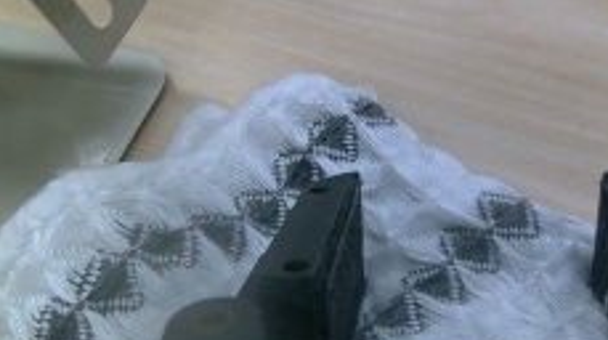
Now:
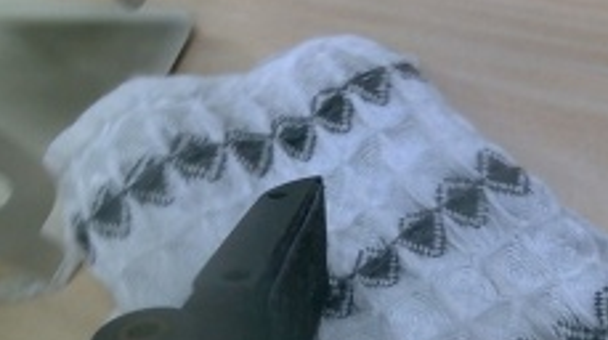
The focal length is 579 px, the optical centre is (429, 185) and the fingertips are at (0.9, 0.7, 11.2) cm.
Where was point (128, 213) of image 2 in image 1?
[89, 330]
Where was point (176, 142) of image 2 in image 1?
[136, 232]
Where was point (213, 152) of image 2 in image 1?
[181, 237]
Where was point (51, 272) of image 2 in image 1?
out of view
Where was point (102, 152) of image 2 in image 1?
[36, 267]
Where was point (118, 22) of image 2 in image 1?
[78, 64]
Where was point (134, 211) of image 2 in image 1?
[95, 325]
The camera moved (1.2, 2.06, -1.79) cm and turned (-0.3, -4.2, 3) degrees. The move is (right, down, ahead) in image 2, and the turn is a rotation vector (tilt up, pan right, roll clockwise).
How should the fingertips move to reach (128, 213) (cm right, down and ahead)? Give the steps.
Match in image 1: (89, 330)
Lens distortion: small
Corrected for the turn = (89, 330) rotated by (0.3, 4.2, -3) degrees = (152, 337)
Shift in y = 337 - 213 = 124 px
Pixels from centre = 337 - 185 = 152 px
Depth = (focal length * move down - pixels from centre * move ahead) / shift = (579 * 2.06 - 152 * (-1.79)) / 124 = (1192.74 - (-272.08)) / 124 = 1464.82 / 124 = 11.8 cm
Right of the camera = (x - centre x) * depth / focal length = (128 - 429) * 11.8 / 579 = -6.1 cm
Down from the camera = (y - centre y) * depth / focal length = (213 - 185) * 11.8 / 579 = 0.6 cm
From the fingertips = (right, down, depth) - fingertips = (-6.1, 0.6, 11.8) - (0.9, 0.7, 11.2) = (-7.0, -0.1, 0.6) cm
Is that point where the fingertips would close? no
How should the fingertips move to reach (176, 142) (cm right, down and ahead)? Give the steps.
Match in image 1: (136, 232)
Lens distortion: small
Corrected for the turn = (136, 232) rotated by (0.3, 4.2, -3) degrees = (190, 241)
Shift in y = 241 - 142 = 99 px
Pixels from centre = 241 - 185 = 56 px
Depth = (focal length * move down - pixels from centre * move ahead) / shift = (579 * 2.06 - 56 * (-1.79)) / 99 = (1192.74 - (-100.24)) / 99 = 1292.98 / 99 = 13.1 cm
Right of the camera = (x - centre x) * depth / focal length = (176 - 429) * 13.1 / 579 = -5.7 cm
Down from the camera = (y - centre y) * depth / focal length = (142 - 185) * 13.1 / 579 = -1.0 cm
From the fingertips = (right, down, depth) - fingertips = (-5.7, -1.0, 13.1) - (0.9, 0.7, 11.2) = (-6.6, -1.7, 1.9) cm
Is that point where the fingertips would close? no
